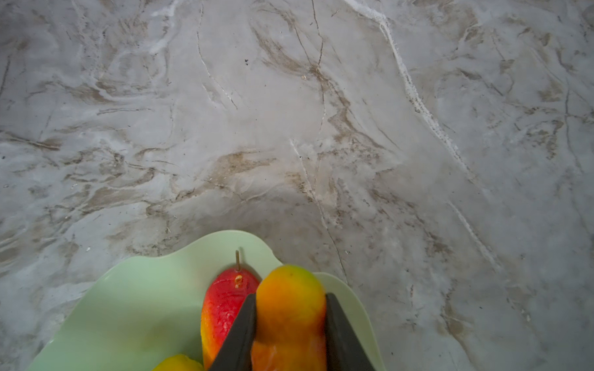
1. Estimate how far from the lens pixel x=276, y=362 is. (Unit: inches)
3.0
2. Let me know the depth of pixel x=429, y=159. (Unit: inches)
8.5
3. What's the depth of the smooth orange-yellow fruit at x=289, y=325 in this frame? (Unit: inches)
3.1
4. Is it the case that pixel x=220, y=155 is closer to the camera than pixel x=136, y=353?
no
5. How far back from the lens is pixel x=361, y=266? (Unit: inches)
7.8
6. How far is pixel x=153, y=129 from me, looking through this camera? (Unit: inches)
8.4
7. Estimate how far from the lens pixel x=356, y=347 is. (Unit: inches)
2.7
